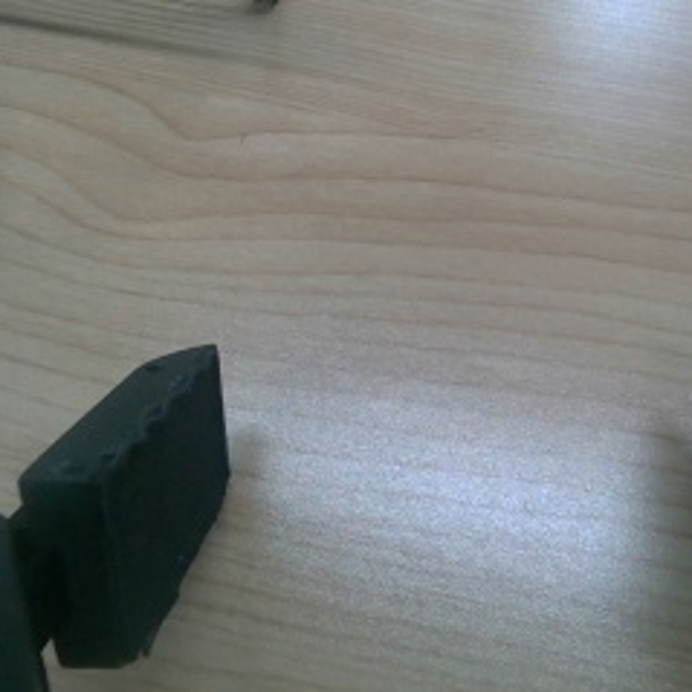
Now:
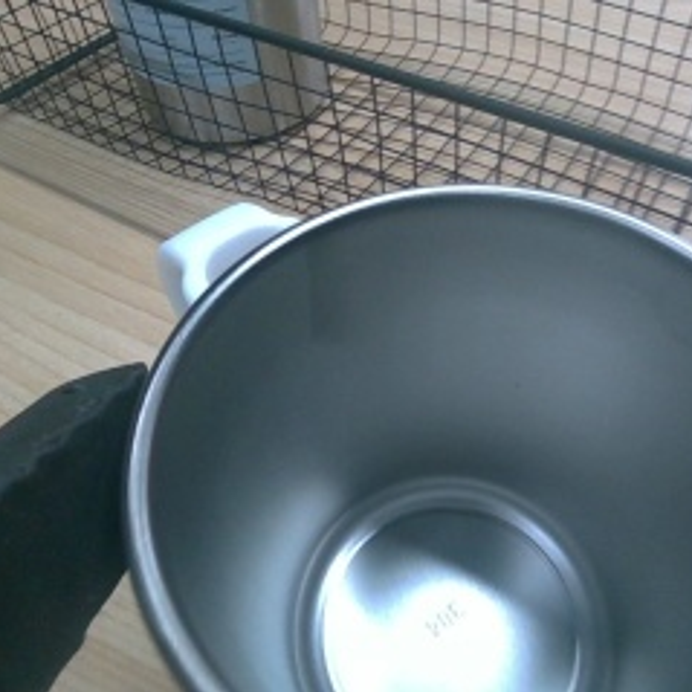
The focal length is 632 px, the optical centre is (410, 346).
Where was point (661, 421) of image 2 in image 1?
out of view
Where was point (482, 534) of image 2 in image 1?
out of view
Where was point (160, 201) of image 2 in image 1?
out of view
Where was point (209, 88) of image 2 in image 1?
out of view
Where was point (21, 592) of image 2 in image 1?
on the gripper
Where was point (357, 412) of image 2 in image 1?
out of view
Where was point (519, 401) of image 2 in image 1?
out of view
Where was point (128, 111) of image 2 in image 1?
out of view
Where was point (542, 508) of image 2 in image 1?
out of view
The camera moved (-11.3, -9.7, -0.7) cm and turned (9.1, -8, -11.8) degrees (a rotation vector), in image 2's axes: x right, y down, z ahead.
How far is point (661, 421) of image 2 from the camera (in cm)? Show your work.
In image 1: out of view, so can't triangulate
Estimated depth ~ 9.1 cm
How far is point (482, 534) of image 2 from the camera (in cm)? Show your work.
In image 1: out of view, so can't triangulate
Estimated depth ~ 11.7 cm
